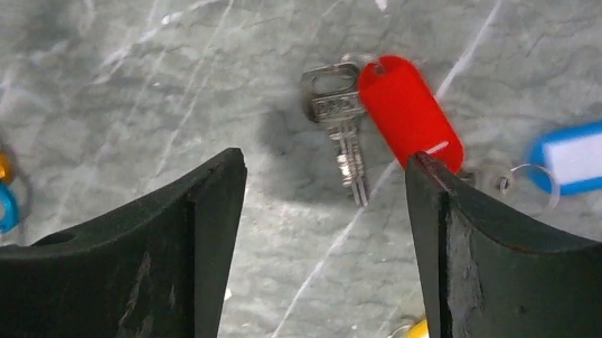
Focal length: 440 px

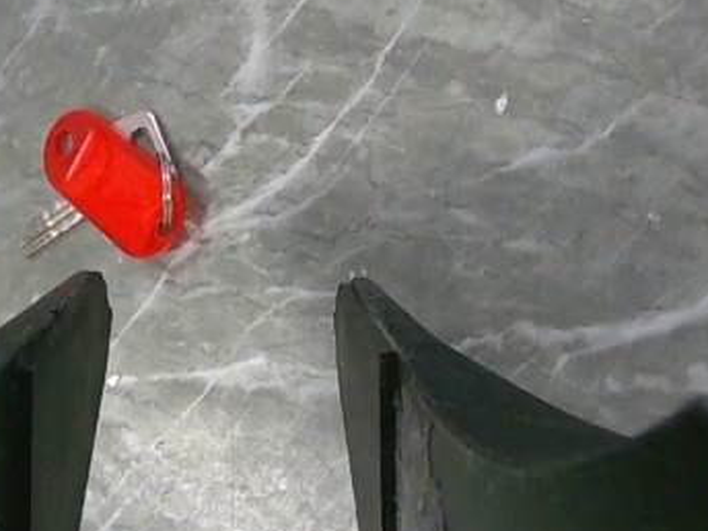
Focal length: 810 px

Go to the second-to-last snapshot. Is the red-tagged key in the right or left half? right
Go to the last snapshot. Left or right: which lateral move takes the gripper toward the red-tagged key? left
